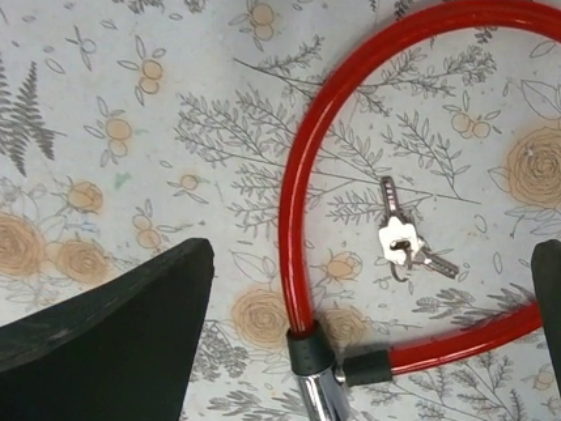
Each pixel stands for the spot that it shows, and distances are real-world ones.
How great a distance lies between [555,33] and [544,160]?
62 millimetres

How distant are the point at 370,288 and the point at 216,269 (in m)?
0.084

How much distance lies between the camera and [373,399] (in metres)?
0.335

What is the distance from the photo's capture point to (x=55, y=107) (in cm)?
29.9

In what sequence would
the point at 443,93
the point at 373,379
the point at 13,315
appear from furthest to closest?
the point at 13,315 → the point at 373,379 → the point at 443,93

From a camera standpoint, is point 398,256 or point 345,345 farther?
point 345,345

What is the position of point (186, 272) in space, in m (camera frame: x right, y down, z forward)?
(-0.021, 0.014, 0.136)

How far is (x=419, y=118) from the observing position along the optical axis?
10.37 inches

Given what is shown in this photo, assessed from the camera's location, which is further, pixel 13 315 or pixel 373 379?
pixel 13 315

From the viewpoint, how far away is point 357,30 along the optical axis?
0.253 m

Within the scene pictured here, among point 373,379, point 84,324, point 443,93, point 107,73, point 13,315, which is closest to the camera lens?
point 84,324

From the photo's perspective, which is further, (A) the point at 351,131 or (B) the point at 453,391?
(B) the point at 453,391

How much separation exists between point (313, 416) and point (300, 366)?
34mm

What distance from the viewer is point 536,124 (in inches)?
9.94

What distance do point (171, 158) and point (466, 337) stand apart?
18.2 cm

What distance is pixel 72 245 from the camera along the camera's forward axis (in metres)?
0.331

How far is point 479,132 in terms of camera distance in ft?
0.852

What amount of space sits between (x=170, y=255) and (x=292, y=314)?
0.589 feet

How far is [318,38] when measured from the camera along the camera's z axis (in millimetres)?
258

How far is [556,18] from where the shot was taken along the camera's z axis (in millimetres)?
225

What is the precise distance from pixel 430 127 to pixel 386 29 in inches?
2.04

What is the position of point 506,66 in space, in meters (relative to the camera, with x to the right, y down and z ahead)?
(0.104, -0.067, 0.245)

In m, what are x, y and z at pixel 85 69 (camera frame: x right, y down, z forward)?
(-0.092, -0.068, 0.288)
